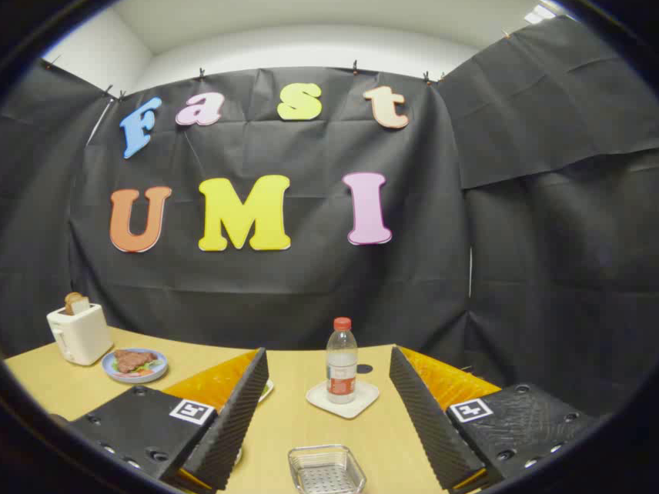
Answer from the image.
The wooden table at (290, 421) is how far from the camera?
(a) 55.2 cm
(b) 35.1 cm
b
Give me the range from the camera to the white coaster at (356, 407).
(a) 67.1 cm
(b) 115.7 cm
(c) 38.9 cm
c
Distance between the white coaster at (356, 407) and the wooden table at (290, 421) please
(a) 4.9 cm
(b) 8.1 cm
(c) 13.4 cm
c
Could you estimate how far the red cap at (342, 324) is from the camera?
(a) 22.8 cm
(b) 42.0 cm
b
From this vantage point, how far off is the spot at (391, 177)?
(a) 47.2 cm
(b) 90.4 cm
b
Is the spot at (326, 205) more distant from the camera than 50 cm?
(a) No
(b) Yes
b
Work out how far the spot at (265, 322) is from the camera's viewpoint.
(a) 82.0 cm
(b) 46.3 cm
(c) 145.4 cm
a
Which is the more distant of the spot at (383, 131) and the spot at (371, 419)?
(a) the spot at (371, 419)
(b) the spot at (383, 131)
b
